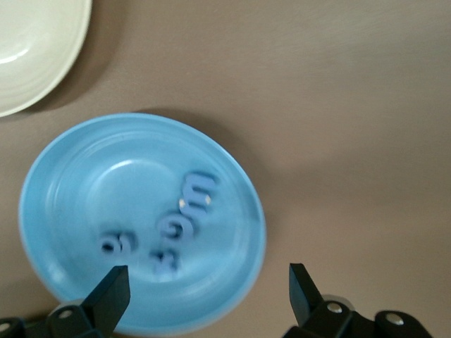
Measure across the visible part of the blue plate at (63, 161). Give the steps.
Physical size ≈ 19.7 cm
Opposite edges: (33, 163), (252, 283)
Size in the image = √((252 - 33)² + (283 - 163)²) = 250 px
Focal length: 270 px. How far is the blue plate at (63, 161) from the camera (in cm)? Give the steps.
Distance = focal length · physical size / size in the image = 270 · 19.7 / 250 = 21.3 cm
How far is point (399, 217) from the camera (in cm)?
24.0
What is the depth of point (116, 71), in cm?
21.0
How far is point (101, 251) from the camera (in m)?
0.244
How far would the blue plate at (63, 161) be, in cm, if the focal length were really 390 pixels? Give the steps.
Distance = focal length · physical size / size in the image = 390 · 19.7 / 250 = 30.7 cm
